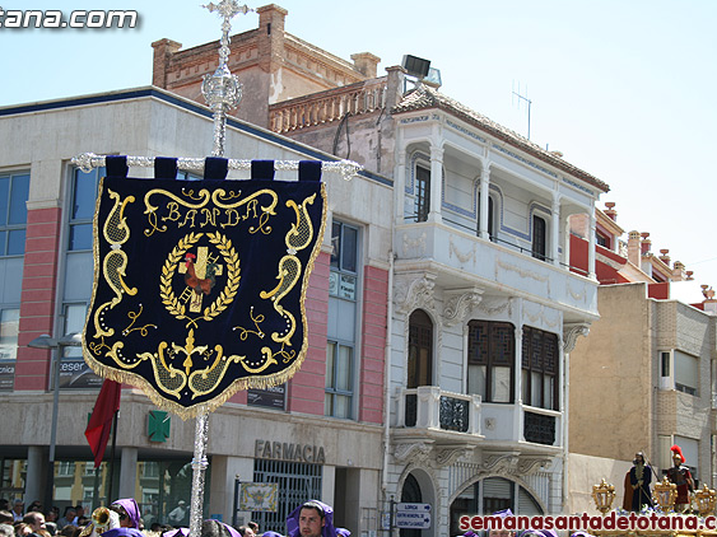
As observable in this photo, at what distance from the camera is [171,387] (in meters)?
8.96

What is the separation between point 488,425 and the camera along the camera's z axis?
28.3 meters

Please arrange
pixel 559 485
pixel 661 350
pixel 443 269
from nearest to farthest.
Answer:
pixel 443 269 → pixel 559 485 → pixel 661 350

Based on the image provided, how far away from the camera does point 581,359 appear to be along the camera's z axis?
38.0 meters

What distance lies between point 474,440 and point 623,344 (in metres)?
12.0

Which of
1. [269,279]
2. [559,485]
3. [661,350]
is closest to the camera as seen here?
[269,279]

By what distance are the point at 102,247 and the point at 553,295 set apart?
72.2 ft

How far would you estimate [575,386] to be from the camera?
125ft

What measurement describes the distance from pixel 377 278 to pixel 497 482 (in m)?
6.47

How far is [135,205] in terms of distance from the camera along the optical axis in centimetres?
946

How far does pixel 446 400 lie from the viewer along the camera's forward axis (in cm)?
2682

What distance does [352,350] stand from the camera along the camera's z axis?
2609 cm

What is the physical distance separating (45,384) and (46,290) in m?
1.71

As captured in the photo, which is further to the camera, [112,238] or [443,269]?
[443,269]

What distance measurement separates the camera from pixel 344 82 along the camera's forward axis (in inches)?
1320

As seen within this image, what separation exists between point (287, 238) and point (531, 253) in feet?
74.1

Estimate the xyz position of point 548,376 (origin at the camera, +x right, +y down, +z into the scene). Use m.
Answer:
(4.76, 2.70, 30.60)

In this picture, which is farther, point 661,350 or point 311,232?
point 661,350

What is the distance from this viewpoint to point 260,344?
9006mm

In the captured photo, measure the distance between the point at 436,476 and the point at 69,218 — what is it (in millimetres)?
10192

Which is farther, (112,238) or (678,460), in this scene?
(678,460)

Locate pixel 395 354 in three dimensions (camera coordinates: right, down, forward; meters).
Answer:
(0.81, 1.88, 26.69)

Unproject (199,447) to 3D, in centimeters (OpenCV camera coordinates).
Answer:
(-114, 128, 873)
